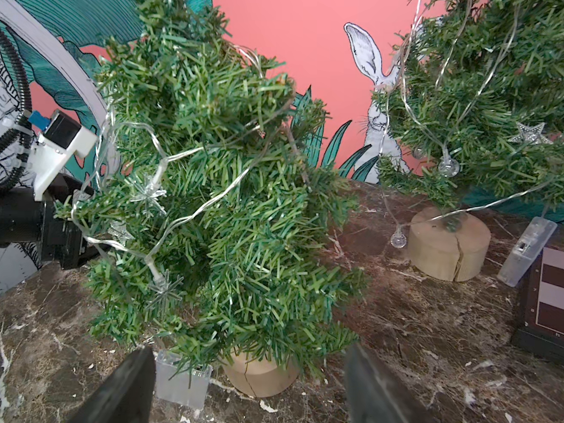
(1) How far left or right of the fingertips is the wooden disc near (x=260, y=373) (centimetres)?
Solution: Right: 1.5 cm
(2) Would the jaws have to travel up or down in the wrist-cam image to be aimed directly at the wooden disc near (x=260, y=373)?
[1] down [2] up
Solution: 1
(3) What's the remaining forward stroke to the wooden disc near (x=260, y=373)?
[1] 58.2 cm [2] 27.7 cm [3] 13.2 cm
Solution: 3
